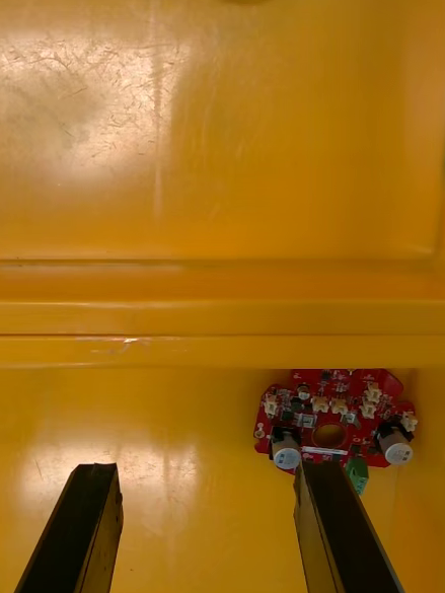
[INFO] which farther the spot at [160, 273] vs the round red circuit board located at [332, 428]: the round red circuit board located at [332, 428]
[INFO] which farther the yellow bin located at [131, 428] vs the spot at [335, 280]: the yellow bin located at [131, 428]
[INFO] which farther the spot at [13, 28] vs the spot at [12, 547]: the spot at [12, 547]
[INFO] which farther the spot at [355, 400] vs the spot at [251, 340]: the spot at [355, 400]
